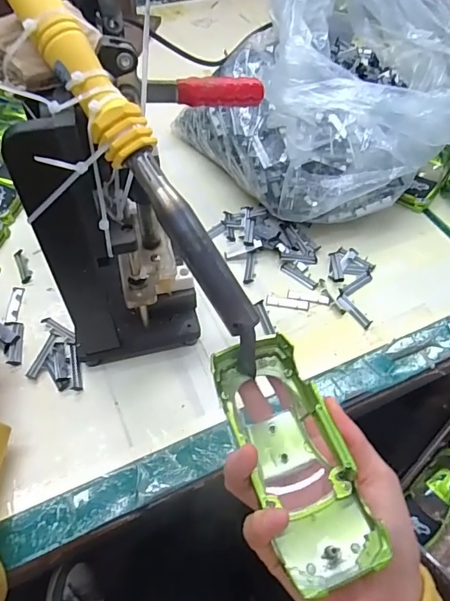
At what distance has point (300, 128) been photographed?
16.90 inches

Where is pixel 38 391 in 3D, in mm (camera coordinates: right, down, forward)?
(-161, 78, 399)

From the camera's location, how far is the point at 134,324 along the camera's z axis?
0.41m

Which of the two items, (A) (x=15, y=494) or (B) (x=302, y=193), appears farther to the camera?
(B) (x=302, y=193)

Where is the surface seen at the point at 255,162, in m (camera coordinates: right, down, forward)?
(0.033, -0.148, 0.478)

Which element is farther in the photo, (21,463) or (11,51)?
(21,463)

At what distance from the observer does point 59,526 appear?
0.34 meters

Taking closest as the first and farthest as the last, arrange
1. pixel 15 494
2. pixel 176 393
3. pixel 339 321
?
1. pixel 15 494
2. pixel 176 393
3. pixel 339 321

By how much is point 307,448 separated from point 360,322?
0.21 m

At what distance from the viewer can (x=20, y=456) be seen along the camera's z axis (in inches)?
14.44

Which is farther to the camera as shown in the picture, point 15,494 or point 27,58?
point 15,494

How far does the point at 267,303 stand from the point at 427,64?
316mm

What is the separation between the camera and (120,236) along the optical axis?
1.003 feet

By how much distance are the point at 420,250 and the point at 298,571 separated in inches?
15.25

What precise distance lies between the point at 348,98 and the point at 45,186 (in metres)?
0.29

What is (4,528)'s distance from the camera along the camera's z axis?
1.098 ft

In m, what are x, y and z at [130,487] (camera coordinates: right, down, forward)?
(-0.072, 0.143, 0.354)

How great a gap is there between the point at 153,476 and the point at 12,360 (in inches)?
6.56

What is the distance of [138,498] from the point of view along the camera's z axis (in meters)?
0.35

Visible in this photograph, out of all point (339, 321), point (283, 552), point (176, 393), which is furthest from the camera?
point (339, 321)

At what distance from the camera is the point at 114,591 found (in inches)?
29.51

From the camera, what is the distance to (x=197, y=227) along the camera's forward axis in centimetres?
25.0

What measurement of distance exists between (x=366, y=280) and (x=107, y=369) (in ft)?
0.91
